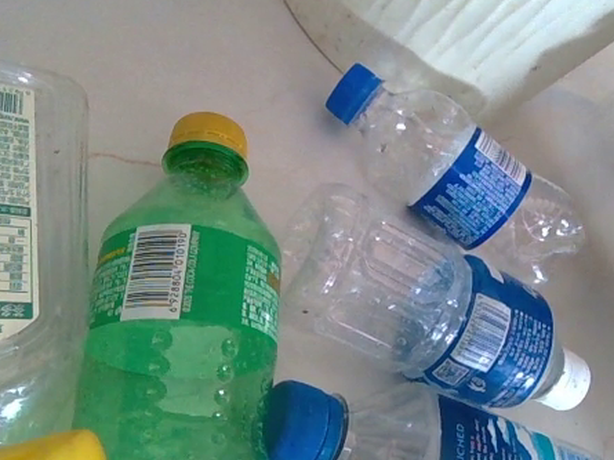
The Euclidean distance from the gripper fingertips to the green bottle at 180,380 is 8 centimetres.
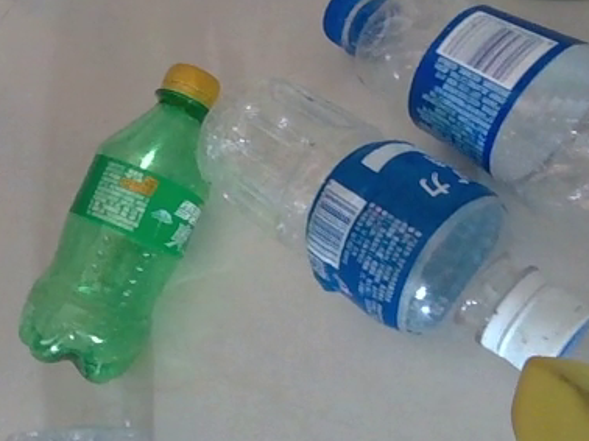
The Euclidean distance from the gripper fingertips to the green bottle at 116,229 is 19 centimetres.
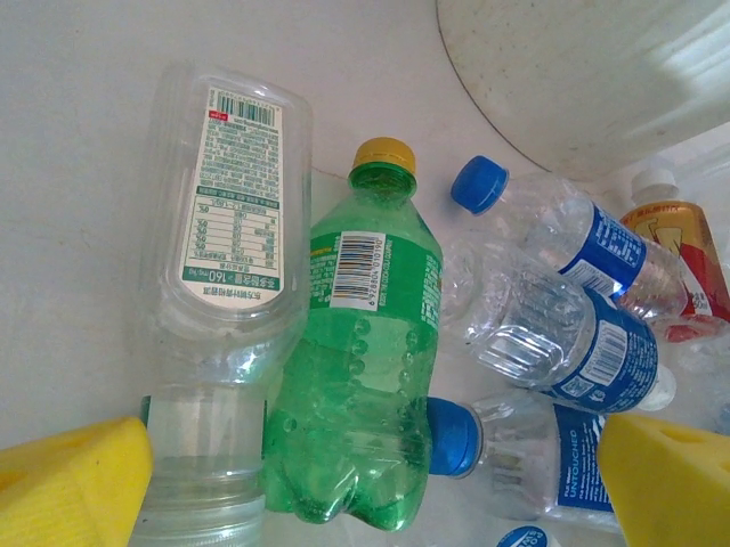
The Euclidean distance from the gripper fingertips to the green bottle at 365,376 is 6 centimetres.
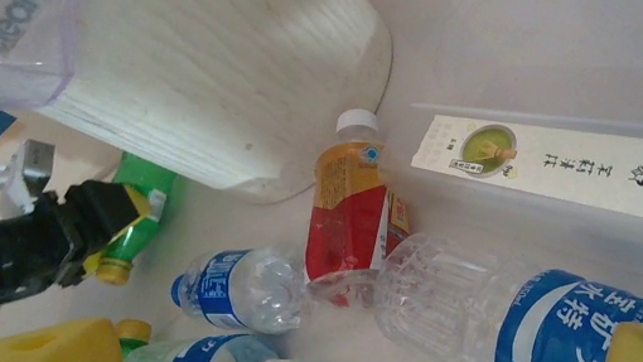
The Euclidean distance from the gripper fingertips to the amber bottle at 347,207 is 19 centimetres.
